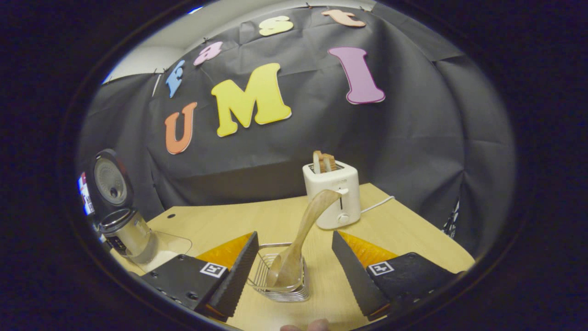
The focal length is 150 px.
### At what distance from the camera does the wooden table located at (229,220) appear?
Approximately 20.0 in.

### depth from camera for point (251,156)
Approximately 23.4 in.

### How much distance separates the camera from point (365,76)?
Approximately 14.8 in.

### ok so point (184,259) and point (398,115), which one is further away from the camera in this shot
Point (398,115).

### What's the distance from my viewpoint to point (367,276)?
Approximately 2.4 in.

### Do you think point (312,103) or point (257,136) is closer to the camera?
Point (312,103).

